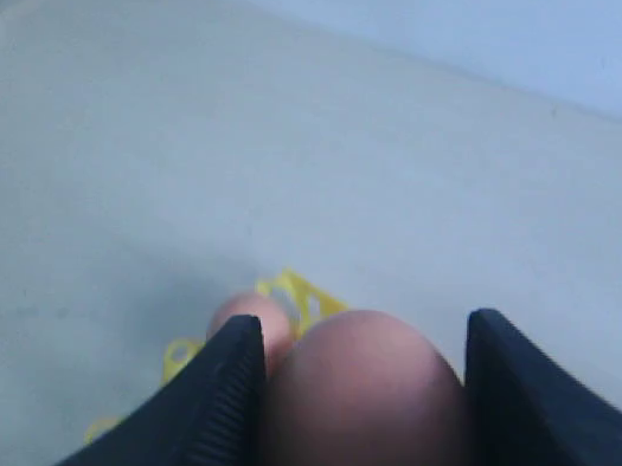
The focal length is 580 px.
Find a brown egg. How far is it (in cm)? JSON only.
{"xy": [364, 420], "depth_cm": 9.0}
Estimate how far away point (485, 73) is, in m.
0.50
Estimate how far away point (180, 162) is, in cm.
47.1
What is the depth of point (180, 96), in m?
0.53
